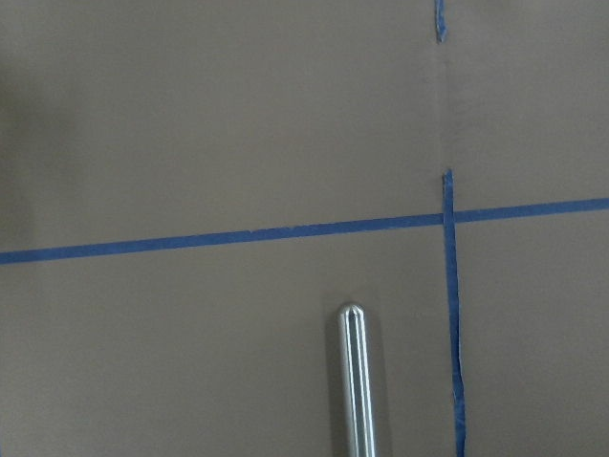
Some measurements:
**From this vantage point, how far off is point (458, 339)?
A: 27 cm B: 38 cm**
B

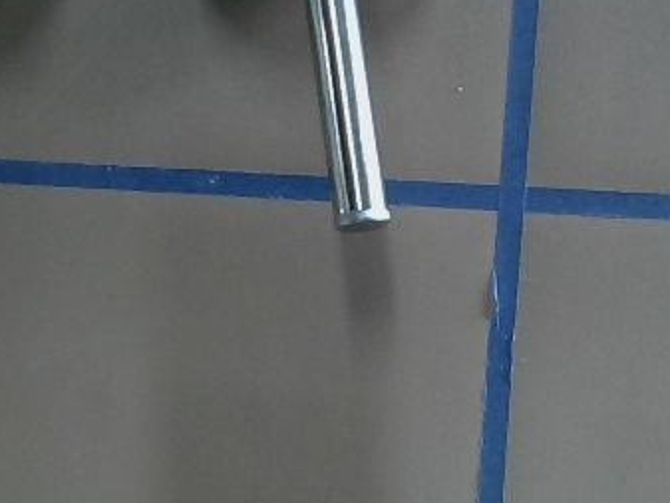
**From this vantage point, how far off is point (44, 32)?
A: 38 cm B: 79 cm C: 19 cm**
A

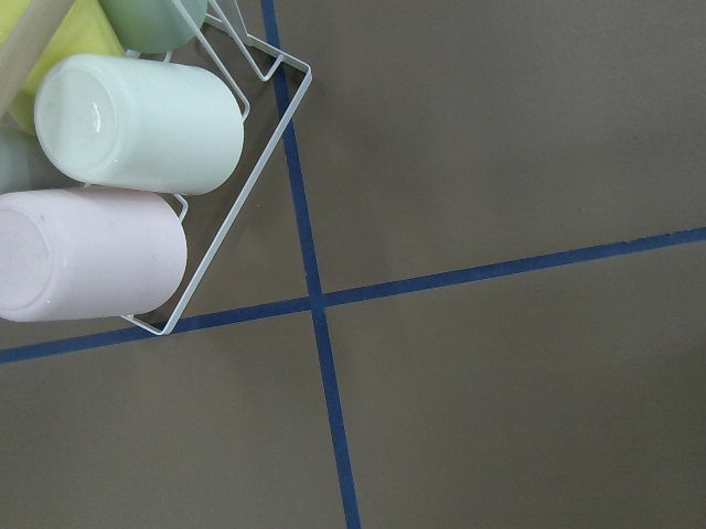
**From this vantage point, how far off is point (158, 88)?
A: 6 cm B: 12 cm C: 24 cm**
C

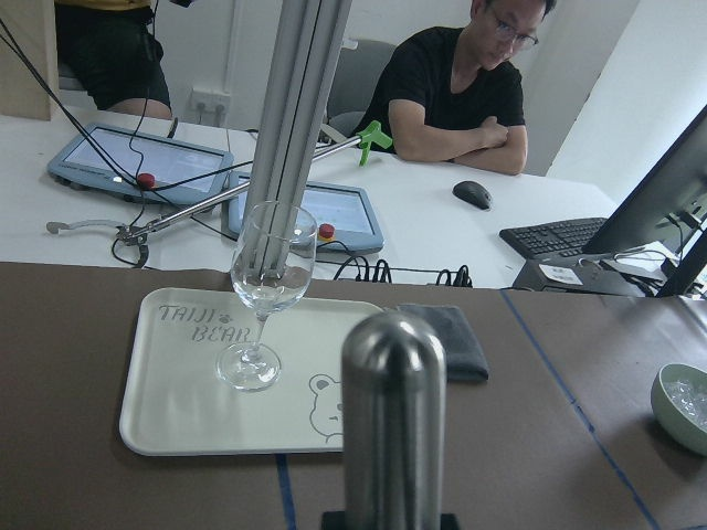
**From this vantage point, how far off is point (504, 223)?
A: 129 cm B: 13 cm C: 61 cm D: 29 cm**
A

